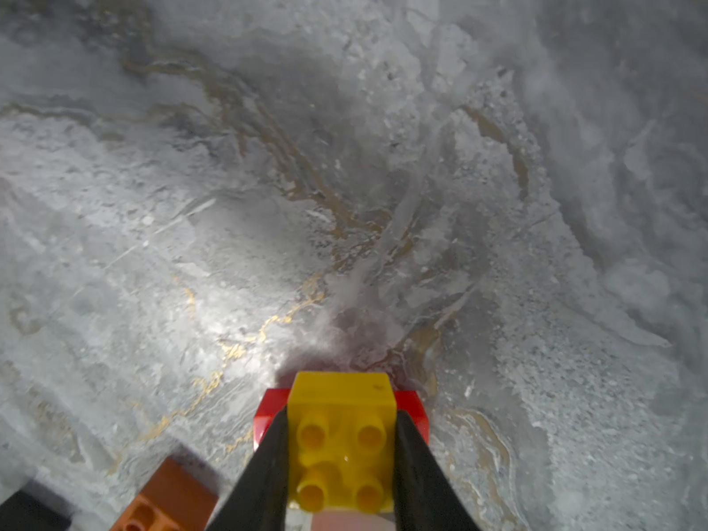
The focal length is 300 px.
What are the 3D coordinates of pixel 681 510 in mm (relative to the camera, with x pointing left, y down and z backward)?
(-141, 98, -135)

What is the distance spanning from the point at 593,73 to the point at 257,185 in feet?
0.42

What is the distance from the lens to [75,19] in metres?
0.11

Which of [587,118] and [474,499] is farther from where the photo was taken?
[474,499]

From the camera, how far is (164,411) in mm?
135

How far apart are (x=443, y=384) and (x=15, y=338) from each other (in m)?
0.19

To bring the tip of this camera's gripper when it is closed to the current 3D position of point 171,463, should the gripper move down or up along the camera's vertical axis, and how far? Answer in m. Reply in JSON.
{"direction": "down", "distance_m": 0.037}

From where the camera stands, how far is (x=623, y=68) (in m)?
0.11

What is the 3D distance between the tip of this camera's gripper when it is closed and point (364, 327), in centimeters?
3.8

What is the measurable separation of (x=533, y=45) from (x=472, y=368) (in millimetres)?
115

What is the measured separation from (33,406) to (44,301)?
0.166 ft

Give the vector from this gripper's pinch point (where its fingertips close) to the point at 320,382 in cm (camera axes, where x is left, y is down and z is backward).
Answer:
(0.9, -1.3, -0.2)

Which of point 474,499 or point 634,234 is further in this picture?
point 474,499

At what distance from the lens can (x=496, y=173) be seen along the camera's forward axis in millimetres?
113

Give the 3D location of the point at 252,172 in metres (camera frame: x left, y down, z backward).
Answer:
(0.040, -0.034, -0.115)

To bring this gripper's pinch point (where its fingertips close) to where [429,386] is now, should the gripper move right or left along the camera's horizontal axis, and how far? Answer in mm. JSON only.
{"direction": "right", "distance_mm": 34}

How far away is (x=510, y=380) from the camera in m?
0.13

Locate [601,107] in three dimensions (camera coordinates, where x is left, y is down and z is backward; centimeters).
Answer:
(-8.8, -5.3, -10.8)

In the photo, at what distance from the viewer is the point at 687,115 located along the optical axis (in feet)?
0.35

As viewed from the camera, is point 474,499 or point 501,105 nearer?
point 501,105

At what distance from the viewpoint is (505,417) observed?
5.10 inches

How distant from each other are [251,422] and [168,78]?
0.14m

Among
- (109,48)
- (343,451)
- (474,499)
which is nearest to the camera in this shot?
(343,451)

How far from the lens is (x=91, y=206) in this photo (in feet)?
0.39

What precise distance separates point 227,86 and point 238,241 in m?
0.06

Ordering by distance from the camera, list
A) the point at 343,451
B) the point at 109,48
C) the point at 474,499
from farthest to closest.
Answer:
the point at 474,499, the point at 109,48, the point at 343,451

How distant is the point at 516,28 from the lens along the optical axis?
4.10 inches
